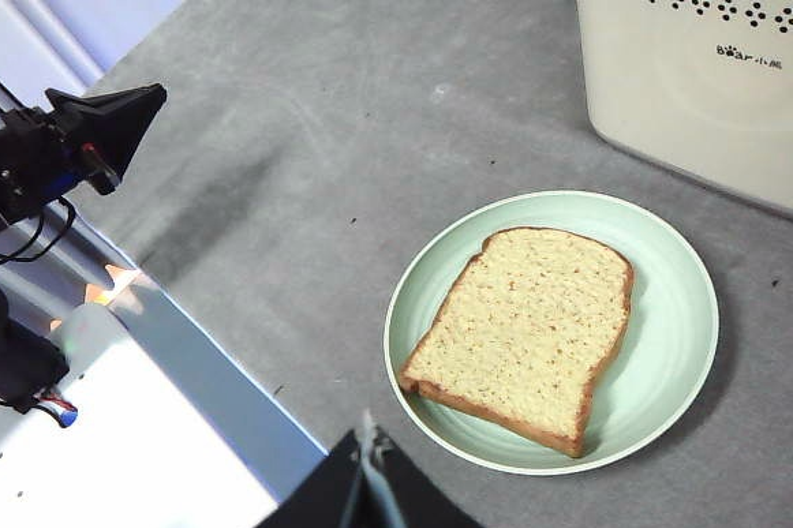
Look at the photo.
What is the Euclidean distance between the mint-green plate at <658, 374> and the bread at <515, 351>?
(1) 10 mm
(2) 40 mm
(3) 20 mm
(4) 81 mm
(4) 81 mm

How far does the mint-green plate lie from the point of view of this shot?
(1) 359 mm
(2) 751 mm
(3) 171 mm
(1) 359 mm

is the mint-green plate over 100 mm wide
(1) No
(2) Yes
(2) Yes

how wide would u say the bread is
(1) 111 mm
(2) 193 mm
(1) 111 mm

